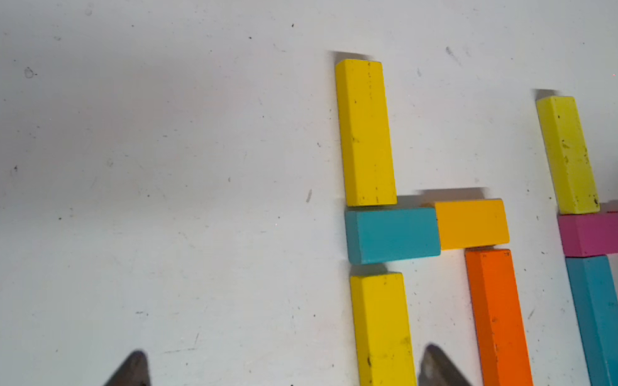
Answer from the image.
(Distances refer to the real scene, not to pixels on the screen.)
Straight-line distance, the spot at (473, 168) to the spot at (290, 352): 7.2 inches.
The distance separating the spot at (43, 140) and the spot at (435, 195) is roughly 9.8 inches.
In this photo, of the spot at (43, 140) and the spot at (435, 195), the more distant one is the spot at (435, 195).
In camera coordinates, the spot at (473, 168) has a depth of 12.9 inches.
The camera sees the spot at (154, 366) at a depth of 8.7 inches.
